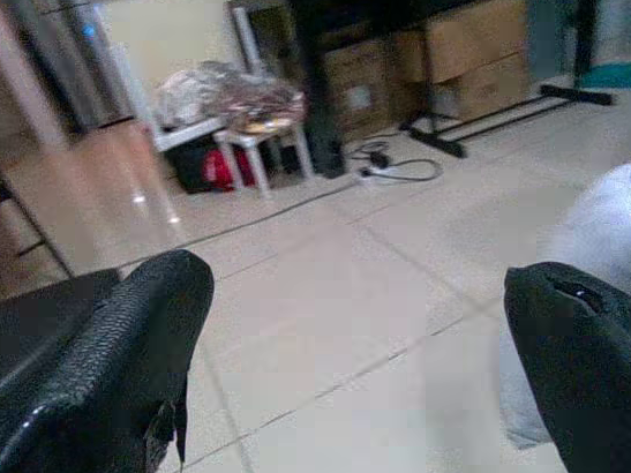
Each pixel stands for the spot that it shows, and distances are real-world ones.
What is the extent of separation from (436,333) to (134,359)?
3.159 feet

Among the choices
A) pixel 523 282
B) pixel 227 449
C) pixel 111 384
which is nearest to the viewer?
pixel 111 384

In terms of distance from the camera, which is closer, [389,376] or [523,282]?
[523,282]

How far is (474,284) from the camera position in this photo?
1075 mm

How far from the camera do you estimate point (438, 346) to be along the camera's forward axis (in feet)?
3.075

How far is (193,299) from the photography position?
0.087 metres

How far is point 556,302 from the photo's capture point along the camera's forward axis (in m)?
0.078

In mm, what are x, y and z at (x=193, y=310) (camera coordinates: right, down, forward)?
(-22, 14, 87)

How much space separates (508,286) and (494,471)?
2.399ft

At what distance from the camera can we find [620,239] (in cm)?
55.3

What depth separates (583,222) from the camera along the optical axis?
25.03 inches

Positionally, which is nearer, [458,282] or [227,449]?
[227,449]

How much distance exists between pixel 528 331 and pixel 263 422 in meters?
0.880

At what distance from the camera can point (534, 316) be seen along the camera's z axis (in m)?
0.085

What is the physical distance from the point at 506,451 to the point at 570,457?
75.6cm

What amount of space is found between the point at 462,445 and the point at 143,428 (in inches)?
31.40

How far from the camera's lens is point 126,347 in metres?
0.065

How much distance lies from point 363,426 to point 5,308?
2.215 feet

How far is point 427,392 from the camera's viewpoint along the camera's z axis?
0.853 meters

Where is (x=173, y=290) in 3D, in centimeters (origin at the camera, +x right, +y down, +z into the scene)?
(-2.3, 0.9, 7.6)

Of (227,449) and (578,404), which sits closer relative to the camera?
(578,404)

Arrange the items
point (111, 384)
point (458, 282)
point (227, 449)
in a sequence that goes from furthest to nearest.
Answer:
1. point (458, 282)
2. point (227, 449)
3. point (111, 384)

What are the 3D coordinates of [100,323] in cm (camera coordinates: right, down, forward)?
(-3.0, 1.2, 6.6)
